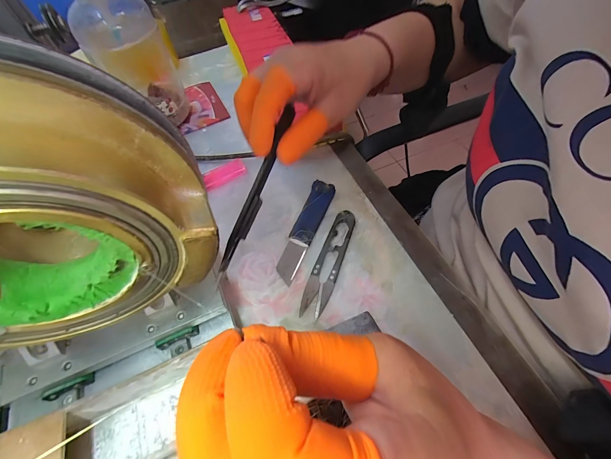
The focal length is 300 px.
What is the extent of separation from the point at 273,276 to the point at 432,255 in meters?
0.14

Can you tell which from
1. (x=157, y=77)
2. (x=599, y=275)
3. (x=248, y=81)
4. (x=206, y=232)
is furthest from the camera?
(x=157, y=77)

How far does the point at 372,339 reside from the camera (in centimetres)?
10.5

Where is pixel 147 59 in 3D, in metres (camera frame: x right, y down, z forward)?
(-0.179, -0.193, 0.336)

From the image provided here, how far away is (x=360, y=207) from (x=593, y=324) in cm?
18.0

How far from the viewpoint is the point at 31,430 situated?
151 millimetres

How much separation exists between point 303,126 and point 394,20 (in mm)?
142

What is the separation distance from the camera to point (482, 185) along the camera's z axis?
220mm

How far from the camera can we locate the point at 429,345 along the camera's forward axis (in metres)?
0.22

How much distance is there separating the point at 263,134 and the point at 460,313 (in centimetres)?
19.9

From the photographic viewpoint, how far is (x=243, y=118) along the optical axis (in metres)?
0.20

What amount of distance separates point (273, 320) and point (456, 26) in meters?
0.30

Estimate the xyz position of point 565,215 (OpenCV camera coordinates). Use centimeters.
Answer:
(13.4, -0.7, 15.3)

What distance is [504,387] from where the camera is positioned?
202mm

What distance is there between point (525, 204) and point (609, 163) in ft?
0.16

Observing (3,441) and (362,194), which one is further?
(362,194)

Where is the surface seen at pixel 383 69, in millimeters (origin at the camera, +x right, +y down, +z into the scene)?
(60, -124, 230)

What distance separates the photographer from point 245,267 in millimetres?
259

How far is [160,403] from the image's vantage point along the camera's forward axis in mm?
187

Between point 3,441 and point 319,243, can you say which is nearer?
point 3,441

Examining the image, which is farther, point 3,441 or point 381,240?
point 381,240

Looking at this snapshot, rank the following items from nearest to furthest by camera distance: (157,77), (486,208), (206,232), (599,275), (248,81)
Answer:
(206,232) → (599,275) → (248,81) → (486,208) → (157,77)

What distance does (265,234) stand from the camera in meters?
0.28
